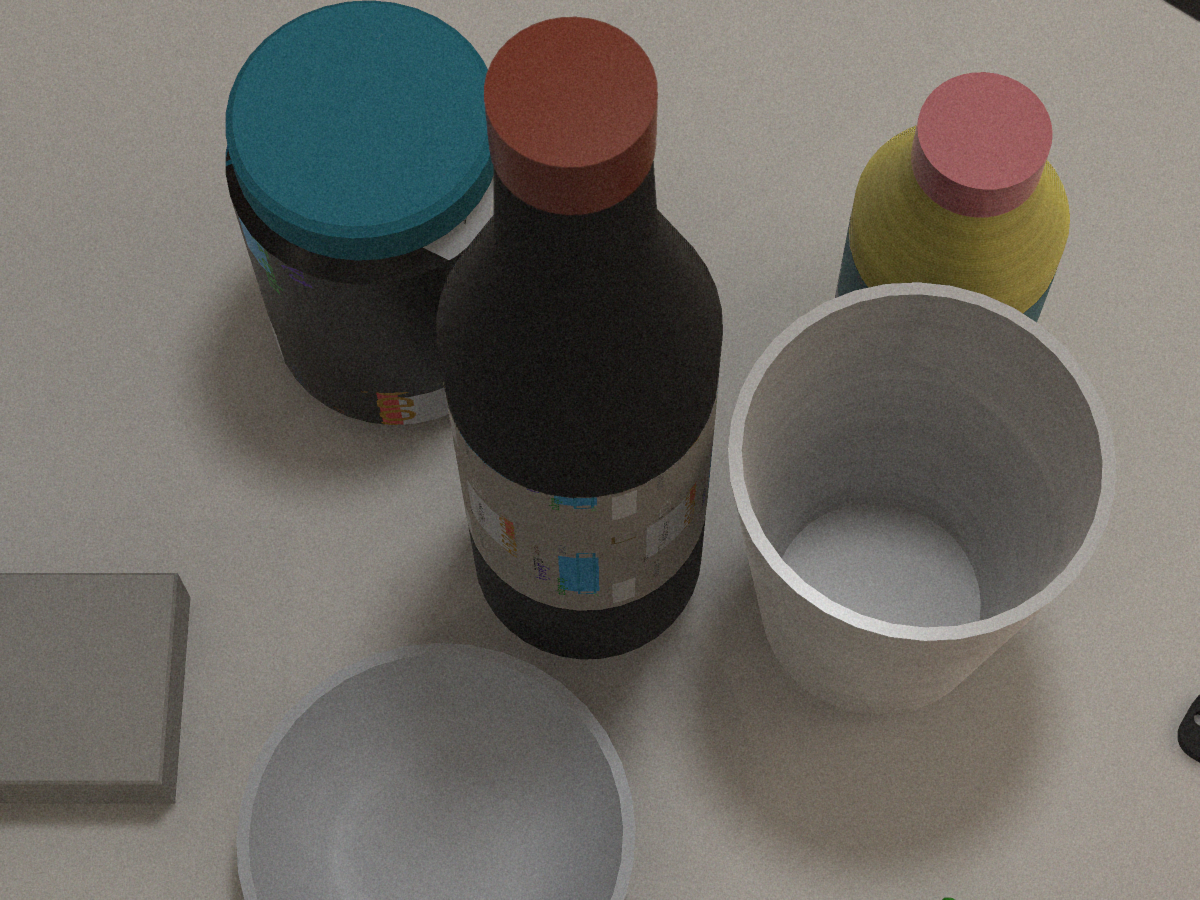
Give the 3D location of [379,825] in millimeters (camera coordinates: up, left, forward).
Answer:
(-94, 55, 584)

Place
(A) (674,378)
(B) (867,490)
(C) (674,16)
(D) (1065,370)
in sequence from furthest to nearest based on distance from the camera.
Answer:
(C) (674,16)
(B) (867,490)
(D) (1065,370)
(A) (674,378)

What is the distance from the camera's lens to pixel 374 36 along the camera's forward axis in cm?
54.9

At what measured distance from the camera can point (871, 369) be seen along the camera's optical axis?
55.7cm

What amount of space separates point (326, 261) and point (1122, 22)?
0.867 ft

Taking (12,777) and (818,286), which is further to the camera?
(818,286)

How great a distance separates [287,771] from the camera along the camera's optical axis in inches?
22.78

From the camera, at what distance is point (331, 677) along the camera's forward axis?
582mm

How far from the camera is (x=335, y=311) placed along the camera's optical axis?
56.2cm

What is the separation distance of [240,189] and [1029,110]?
18.4cm

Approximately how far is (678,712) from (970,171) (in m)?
0.165

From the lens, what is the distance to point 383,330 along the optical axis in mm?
570

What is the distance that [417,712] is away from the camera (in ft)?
1.939

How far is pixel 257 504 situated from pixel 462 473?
0.107 meters

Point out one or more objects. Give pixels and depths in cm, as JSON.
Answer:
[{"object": "bottle", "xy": [580, 354], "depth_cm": 45.5}, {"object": "cup", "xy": [913, 488], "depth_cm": 60.6}]

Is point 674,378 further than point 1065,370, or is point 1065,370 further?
point 1065,370

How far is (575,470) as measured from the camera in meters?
0.484

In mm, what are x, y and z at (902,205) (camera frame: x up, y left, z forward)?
(56, -70, 538)
